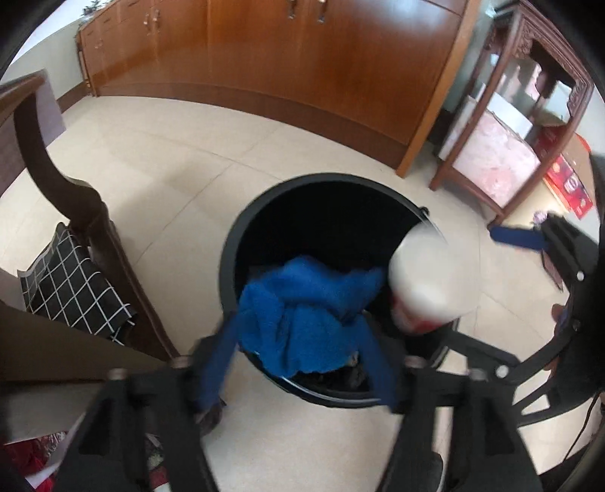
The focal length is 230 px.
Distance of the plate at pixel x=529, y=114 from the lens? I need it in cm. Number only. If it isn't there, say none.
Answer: none
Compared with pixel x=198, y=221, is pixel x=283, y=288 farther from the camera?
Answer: No
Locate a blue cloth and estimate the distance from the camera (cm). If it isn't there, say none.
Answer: x=303, y=310, 13.2 centimeters
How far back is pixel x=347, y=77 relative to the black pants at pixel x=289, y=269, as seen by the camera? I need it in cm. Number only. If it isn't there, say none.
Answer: none
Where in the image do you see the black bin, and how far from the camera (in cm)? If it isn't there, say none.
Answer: x=242, y=227, 21.5 centimeters
